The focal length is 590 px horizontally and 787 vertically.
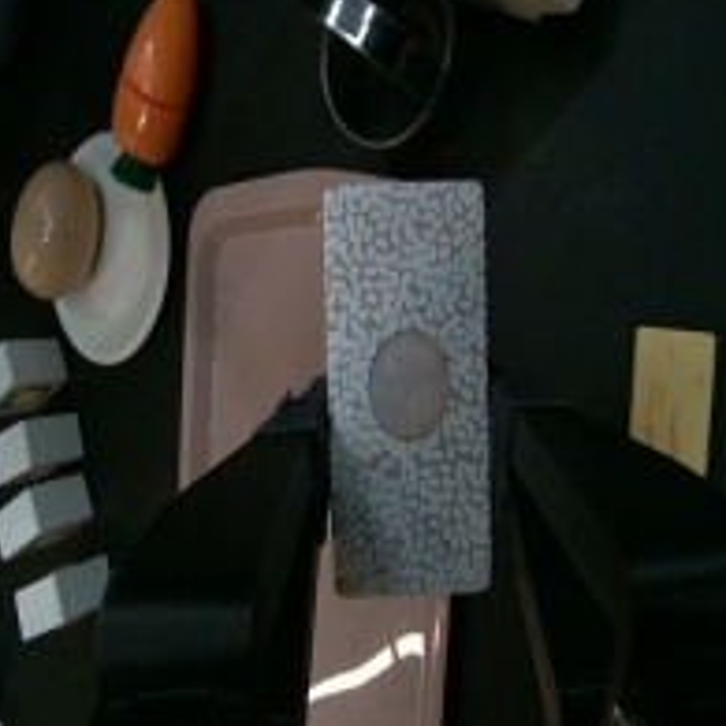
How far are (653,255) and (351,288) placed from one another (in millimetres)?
154

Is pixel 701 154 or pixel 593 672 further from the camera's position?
pixel 701 154

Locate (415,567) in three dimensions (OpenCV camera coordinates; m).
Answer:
(0.011, 0.032, 0.124)

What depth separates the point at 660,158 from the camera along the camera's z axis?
0.726 feet

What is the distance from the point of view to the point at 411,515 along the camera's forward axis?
123 millimetres

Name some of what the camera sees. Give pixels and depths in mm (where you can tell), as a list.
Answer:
- speckled rice block (411,377): 122 mm
- egg block (675,385)
- pink board (243,340)

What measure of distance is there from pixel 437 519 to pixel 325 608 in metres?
0.193

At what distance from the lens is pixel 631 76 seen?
0.227m

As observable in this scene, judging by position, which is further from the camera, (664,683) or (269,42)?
(269,42)

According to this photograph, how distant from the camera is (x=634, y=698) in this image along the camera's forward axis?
0.074m

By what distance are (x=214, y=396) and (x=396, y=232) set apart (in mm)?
232

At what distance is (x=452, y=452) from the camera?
4.81 inches

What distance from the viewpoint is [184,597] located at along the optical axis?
0.239 ft

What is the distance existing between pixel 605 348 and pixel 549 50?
0.098 metres

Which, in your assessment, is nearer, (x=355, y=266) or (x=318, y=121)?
(x=355, y=266)

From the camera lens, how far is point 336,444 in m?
0.124

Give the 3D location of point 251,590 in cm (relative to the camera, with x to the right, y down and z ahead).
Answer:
(-1.4, 2.1, 7.3)

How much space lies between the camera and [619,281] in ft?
0.752
